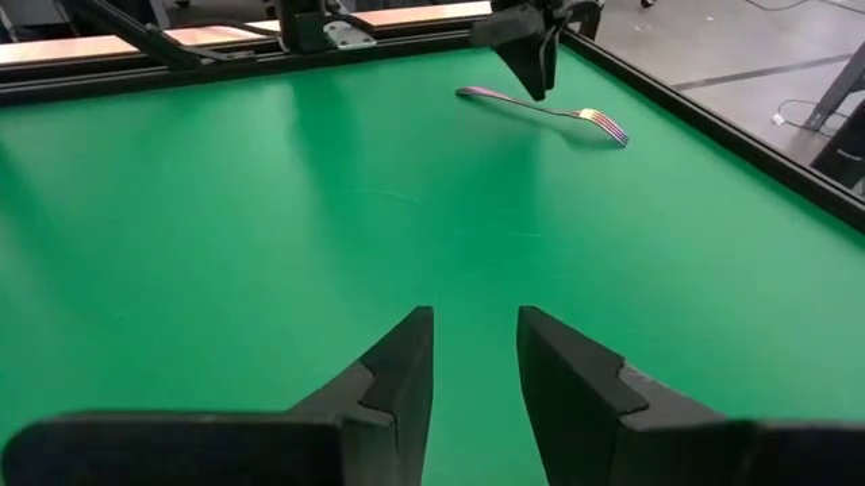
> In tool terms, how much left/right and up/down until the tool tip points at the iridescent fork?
15 cm right, 2 cm up.
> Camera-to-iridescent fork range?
46 cm.
